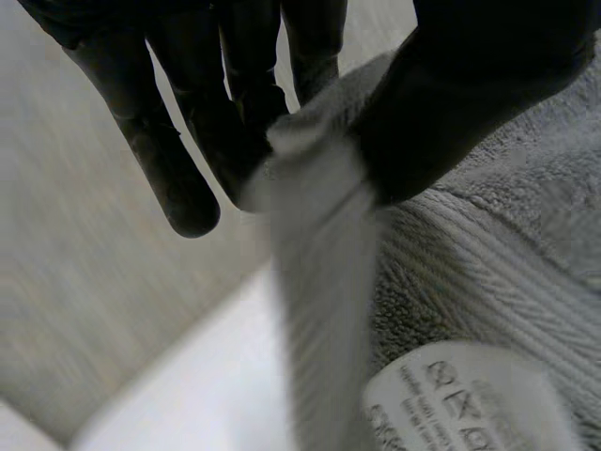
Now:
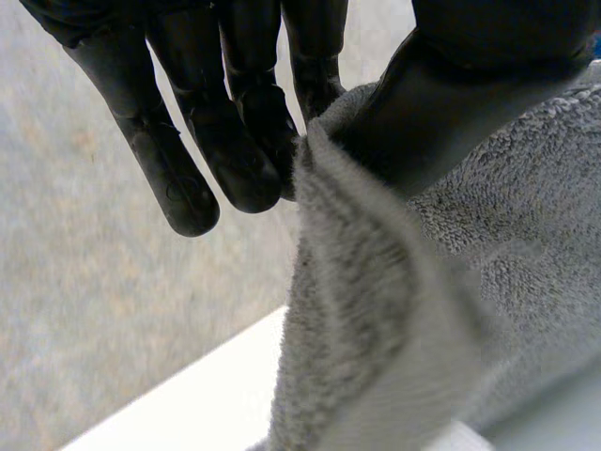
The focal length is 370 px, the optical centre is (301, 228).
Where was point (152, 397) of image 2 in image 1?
[210, 327]
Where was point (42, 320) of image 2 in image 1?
[72, 265]
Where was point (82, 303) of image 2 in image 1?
[109, 240]
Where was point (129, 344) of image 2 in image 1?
[172, 276]
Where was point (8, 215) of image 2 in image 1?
out of view
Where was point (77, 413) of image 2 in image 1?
[136, 354]
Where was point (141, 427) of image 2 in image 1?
[206, 357]
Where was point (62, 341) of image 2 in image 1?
[99, 284]
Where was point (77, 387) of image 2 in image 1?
[129, 328]
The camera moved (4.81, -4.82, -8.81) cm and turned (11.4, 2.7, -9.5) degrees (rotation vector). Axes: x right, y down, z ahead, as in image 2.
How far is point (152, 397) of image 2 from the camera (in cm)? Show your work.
In image 1: (210, 327)
Lens distortion: small
Without the rotation = (210, 327) rotated by (-11.4, -2.7, 9.5) degrees = (161, 393)
Parallax in x = 161 - 152 = 9 px, too small to triangulate
Estimated depth: about 57.5 cm
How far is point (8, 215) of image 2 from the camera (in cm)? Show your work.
In image 1: out of view, so can't triangulate
Estimated depth: about 52.2 cm
